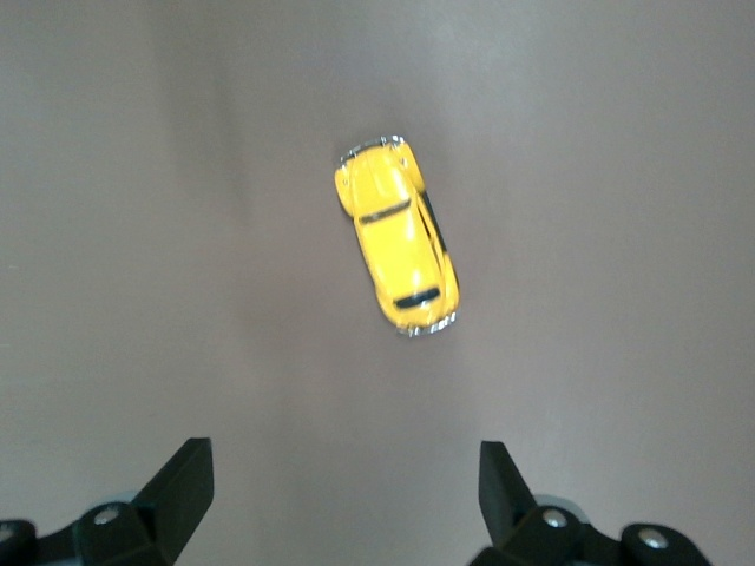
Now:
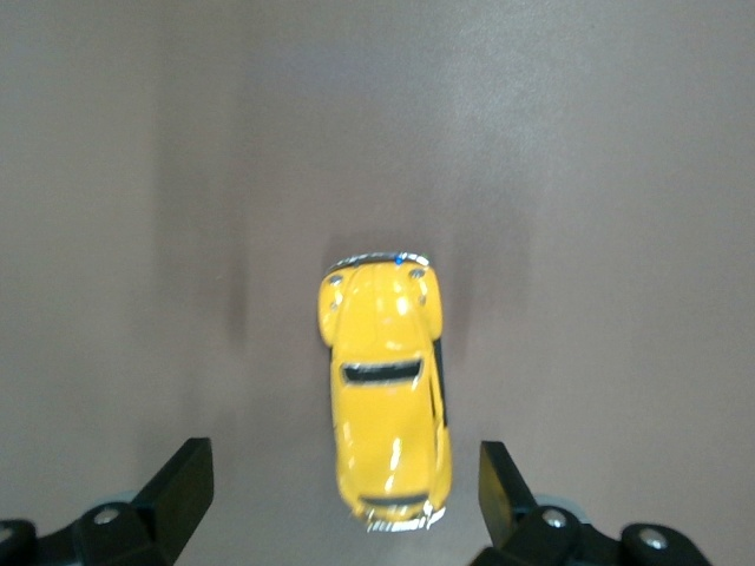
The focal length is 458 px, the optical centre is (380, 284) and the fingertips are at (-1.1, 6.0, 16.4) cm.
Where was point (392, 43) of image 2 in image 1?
out of view
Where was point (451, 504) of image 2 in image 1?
[462, 307]
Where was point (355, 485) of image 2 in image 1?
[387, 289]
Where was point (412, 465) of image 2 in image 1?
[421, 266]
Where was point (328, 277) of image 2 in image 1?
[337, 164]
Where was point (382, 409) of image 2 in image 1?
[391, 233]
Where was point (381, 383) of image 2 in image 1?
[386, 218]
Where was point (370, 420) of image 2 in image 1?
[385, 242]
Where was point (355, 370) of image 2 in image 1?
[368, 217]
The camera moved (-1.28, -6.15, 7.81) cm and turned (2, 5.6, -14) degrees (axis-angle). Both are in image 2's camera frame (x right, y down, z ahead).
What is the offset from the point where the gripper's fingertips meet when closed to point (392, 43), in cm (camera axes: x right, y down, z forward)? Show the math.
Match in image 1: out of view, so can't triangulate
Depth: about 17.8 cm
Right of the camera = (x - centre x) * depth / focal length = (392 - 380) * 17.8 / 458 = 0.5 cm
Down from the camera = (y - centre y) * depth / focal length = (43 - 284) * 17.8 / 458 = -9.4 cm
Offset = (right, down, depth) - fingertips = (0.5, -9.4, 17.8) - (-1.1, 6.0, 16.4) = (1.6, -15.4, 1.4) cm
If I closed now, would that point be between the fingertips? no
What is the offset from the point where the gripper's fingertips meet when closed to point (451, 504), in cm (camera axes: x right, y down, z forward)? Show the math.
Match in image 1: (462, 307)
Lens distortion: small
Without the rotation = (462, 307) rotated by (-2, -5.6, 14) degrees = (407, 336)
Disparity in y = 336 - 504 = -168 px
Pixels from centre = 336 - 284 = 52 px
Depth = (focal length * move down - pixels from centre * move ahead) / disparity = (458 * (-6.15) - 52 * 7.81) / (-168) = (-2816.7 - 406.12) / (-168) = -3222.82 / (-168) = 19.2 cm
Right of the camera = (x - centre x) * depth / focal length = (451 - 380) * 19.2 / 458 = 3.0 cm
Down from the camera = (y - centre y) * depth / focal length = (504 - 284) * 19.2 / 458 = 9.2 cm
Offset = (right, down, depth) - fingertips = (3.0, 9.2, 19.2) - (-1.1, 6.0, 16.4) = (4.1, 3.2, 2.8) cm
If I closed now, would that point be between the fingertips? no
